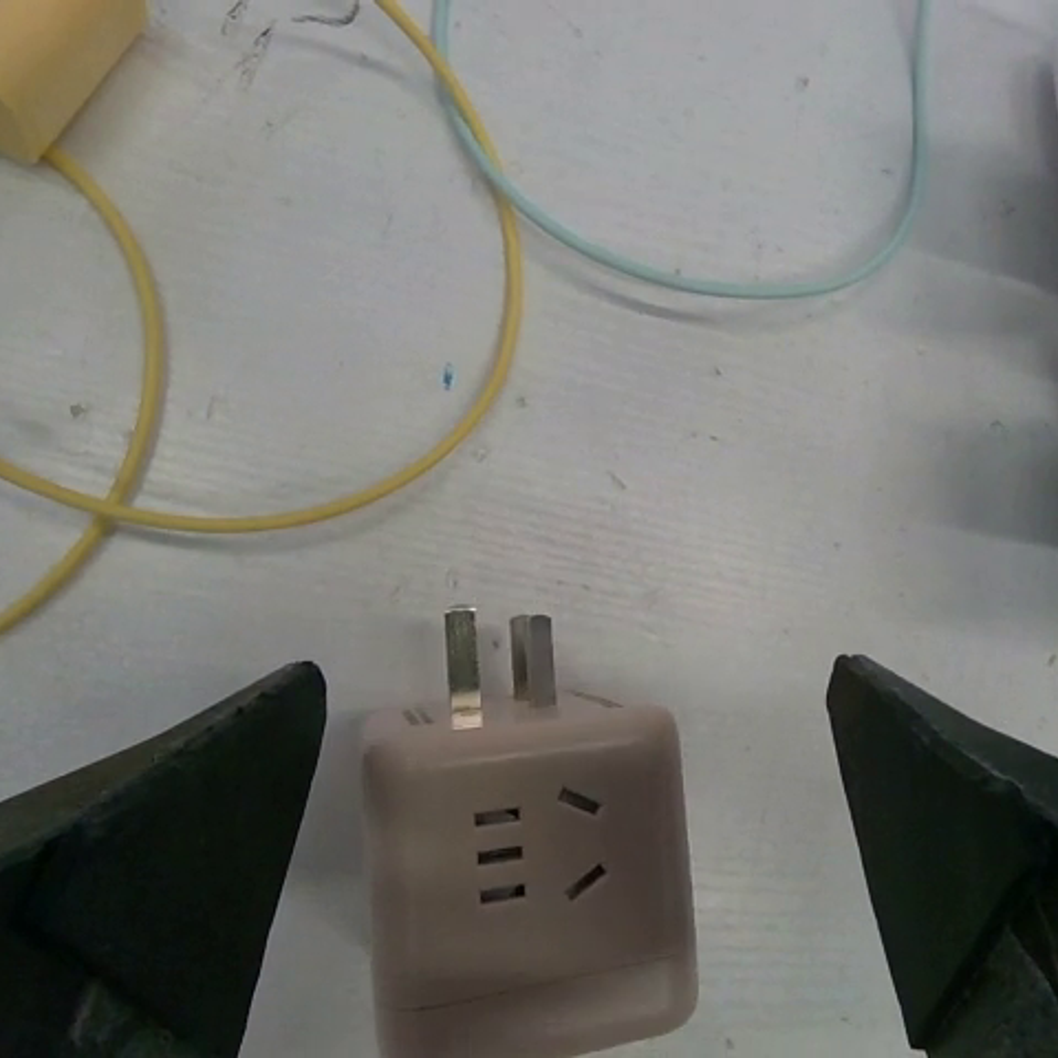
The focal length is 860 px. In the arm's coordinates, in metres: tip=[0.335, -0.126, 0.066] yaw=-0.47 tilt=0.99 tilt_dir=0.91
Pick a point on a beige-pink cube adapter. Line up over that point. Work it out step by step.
Beige-pink cube adapter: pixel (525, 882)
Spot straight below the gripper: (535, 670)
Error right in the image ~ -0.009 m
Error up in the image ~ -0.033 m
Image right, in the arm's axes = (cos(yaw), sin(yaw)) = (cos(-0.47), sin(-0.47)) = (0.892, -0.453)
Image up, in the arm's axes = (-sin(yaw), cos(yaw)) = (0.453, 0.892)
Move = error right * image right + error up * image up = -0.009 * (0.892, -0.453) + (-0.033) * (0.453, 0.892) = (-0.023, -0.025) m
Target = tip + move = (0.335, -0.126) + (-0.023, -0.025) = (0.312, -0.151) m
Length of the move = sqrt((-0.023)**2 + (-0.025)**2) = 0.034 m
Already lined up (within 0.02 m)? 0.034 >= 0.02, so no
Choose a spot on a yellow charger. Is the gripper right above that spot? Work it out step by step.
Yellow charger: pixel (40, 67)
Spot straight below the gripper: (535, 670)
Error right in the image ~ -0.099 m
Error up in the image ~ 0.116 m
Image right, in the arm's axes = (cos(yaw), sin(yaw)) = (cos(-0.47), sin(-0.47)) = (0.892, -0.453)
Image up, in the arm's axes = (-sin(yaw), cos(yaw)) = (0.453, 0.892)
Move = error right * image right + error up * image up = -0.099 * (0.892, -0.453) + 0.116 * (0.453, 0.892) = (-0.036, 0.148) m
Target = tip + move = (0.335, -0.126) + (-0.036, 0.148) = (0.299, 0.022) m
Length of the move = sqrt((-0.036)**2 + 0.148**2) = 0.152 m
Lined up (within 0.02 m)? 0.152 >= 0.02, so no
